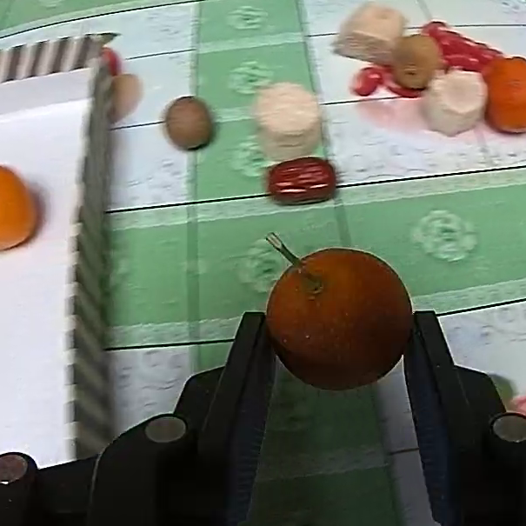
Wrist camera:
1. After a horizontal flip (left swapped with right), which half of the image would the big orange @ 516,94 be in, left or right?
Left.
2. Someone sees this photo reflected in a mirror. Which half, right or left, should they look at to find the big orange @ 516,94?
Left.
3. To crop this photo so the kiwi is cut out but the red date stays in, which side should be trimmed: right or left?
Left.
